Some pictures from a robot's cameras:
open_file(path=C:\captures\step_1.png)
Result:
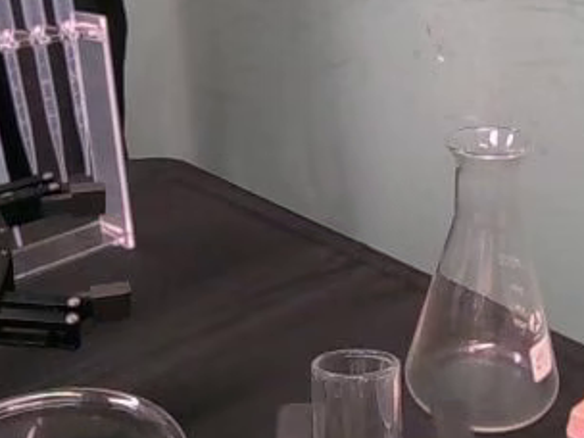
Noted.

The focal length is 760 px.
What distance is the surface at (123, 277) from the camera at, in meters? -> 0.604 m
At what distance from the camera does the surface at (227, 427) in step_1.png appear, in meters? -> 0.429 m
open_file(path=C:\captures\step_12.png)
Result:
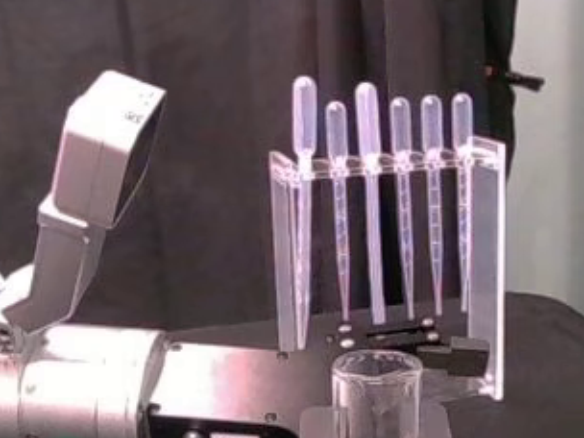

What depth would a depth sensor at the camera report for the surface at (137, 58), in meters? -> 1.166 m
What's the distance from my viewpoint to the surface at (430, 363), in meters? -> 0.366 m
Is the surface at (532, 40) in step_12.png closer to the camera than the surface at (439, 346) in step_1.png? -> Nope
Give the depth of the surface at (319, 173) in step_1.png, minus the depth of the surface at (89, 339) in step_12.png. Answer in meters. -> 0.780 m
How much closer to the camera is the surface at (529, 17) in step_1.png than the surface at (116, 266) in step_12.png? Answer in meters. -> 0.504 m
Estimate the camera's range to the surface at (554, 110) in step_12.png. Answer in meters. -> 1.275 m
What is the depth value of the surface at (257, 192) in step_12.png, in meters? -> 1.217 m
